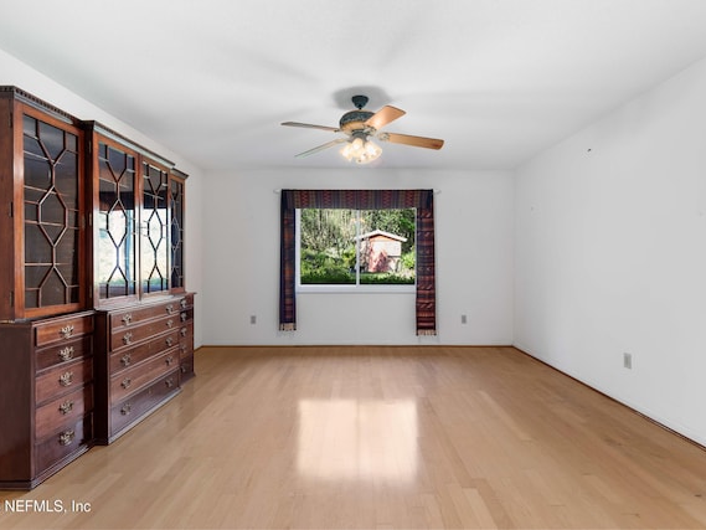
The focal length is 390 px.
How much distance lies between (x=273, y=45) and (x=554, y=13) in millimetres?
1500

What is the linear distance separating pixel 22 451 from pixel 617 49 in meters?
3.94

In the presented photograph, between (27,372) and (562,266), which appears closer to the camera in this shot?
(27,372)

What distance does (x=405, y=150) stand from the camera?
14.4ft

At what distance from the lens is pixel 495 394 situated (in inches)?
135

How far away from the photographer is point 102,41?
2.25 meters

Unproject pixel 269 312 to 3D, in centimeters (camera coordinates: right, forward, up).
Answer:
(-112, 529, -64)

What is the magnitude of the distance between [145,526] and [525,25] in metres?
3.03

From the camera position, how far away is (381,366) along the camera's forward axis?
433cm

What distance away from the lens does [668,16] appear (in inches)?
79.4

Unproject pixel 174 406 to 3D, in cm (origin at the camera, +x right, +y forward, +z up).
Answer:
(-143, 314, -114)

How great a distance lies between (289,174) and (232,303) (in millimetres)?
1907

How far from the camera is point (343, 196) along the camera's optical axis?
521 cm

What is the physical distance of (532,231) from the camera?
4769 millimetres

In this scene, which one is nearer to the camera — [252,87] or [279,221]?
[252,87]

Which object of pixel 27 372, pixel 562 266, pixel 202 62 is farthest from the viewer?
pixel 562 266

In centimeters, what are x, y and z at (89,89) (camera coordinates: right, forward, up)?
(-194, 288, 129)

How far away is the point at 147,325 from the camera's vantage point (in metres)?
2.97

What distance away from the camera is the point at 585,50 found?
2.32 m

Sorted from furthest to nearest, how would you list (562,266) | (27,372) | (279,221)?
(279,221)
(562,266)
(27,372)

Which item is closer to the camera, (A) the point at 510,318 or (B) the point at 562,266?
(B) the point at 562,266

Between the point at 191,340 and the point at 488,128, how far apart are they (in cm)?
349

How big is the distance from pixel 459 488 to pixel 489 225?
399cm
